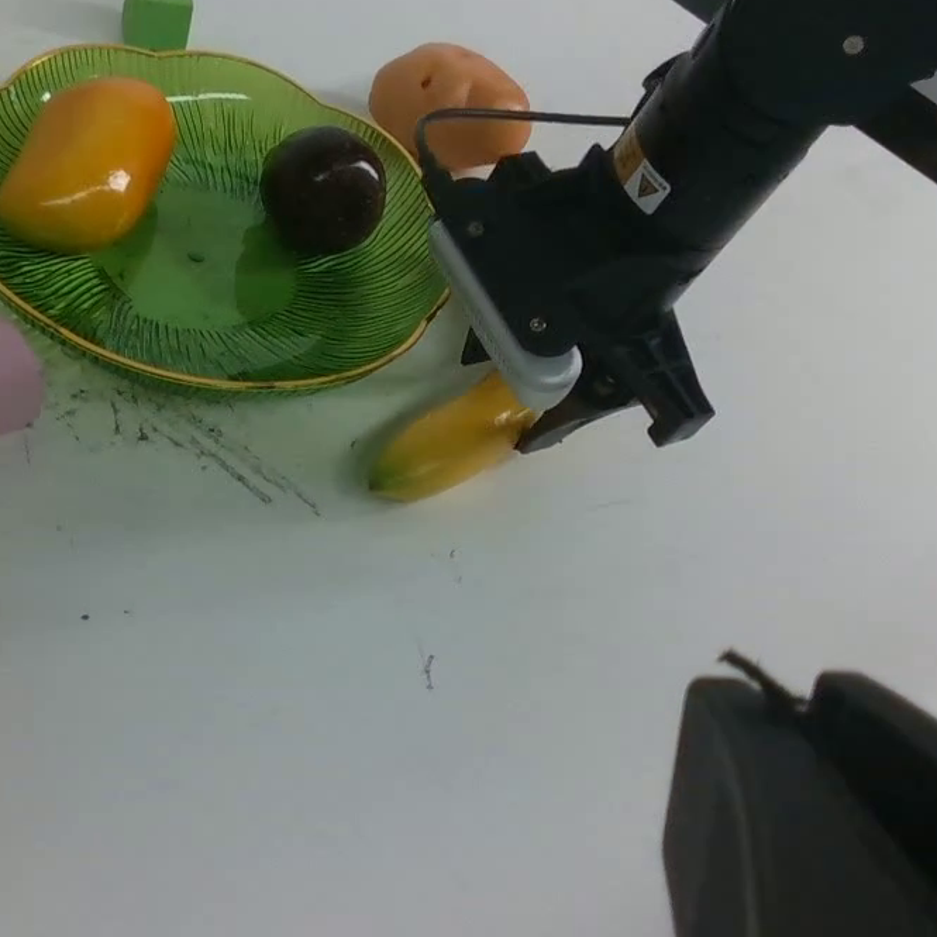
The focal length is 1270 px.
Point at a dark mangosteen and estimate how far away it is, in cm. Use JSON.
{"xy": [323, 186], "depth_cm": 60.5}
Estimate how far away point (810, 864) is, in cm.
8.8
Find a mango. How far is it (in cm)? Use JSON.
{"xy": [85, 162], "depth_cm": 57.9}
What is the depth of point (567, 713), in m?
0.528
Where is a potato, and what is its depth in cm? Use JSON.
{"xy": [447, 89], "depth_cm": 69.5}
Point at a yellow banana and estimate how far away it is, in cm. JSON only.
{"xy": [437, 445], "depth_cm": 54.2}
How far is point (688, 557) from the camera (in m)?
0.595
